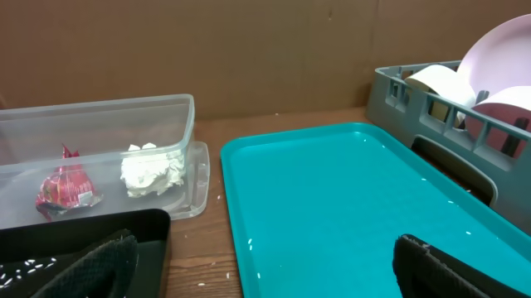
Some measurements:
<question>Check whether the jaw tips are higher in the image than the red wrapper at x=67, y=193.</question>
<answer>No</answer>
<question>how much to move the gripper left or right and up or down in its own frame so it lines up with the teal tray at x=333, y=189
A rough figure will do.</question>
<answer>94 mm right; 146 mm down</answer>
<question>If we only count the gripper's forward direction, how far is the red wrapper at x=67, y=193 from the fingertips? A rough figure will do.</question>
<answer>Approximately 184 mm</answer>
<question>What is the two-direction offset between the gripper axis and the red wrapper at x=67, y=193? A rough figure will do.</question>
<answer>229 mm left; 109 mm down</answer>
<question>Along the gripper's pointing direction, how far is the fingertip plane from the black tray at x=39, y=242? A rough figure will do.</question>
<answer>Approximately 143 mm</answer>
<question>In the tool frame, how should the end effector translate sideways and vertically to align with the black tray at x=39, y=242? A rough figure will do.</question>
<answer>245 mm left; 146 mm down</answer>
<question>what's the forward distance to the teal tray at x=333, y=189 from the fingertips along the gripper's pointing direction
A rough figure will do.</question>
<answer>Approximately 245 mm</answer>
